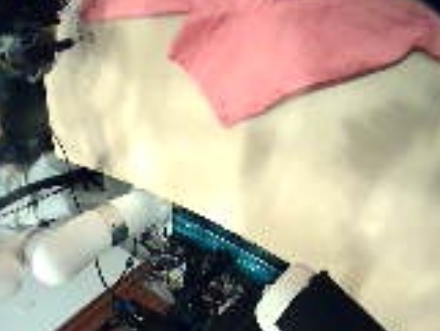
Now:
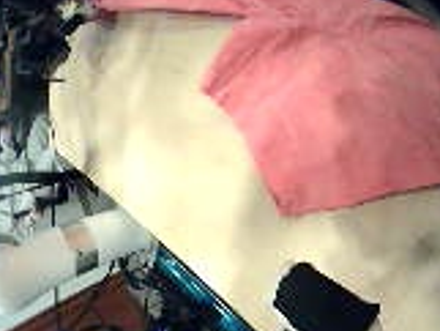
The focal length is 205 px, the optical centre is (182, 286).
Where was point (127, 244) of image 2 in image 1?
[147, 218]
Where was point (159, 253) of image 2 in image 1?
[174, 222]
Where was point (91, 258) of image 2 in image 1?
[123, 229]
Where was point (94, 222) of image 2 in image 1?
[118, 202]
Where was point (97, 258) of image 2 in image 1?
[127, 229]
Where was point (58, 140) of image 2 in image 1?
[62, 144]
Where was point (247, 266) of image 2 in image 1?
[246, 199]
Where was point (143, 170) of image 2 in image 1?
[152, 152]
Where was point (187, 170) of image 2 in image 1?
[187, 142]
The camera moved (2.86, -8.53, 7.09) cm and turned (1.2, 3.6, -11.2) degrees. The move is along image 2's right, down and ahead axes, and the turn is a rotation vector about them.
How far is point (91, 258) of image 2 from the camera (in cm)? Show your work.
In image 1: (123, 229)
Lens distortion: too large to triangulate
Estimated depth ≈ 33.2 cm
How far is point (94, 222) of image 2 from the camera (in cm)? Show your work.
In image 1: (118, 202)
Lens distortion: too large to triangulate
Estimated depth ≈ 33.5 cm
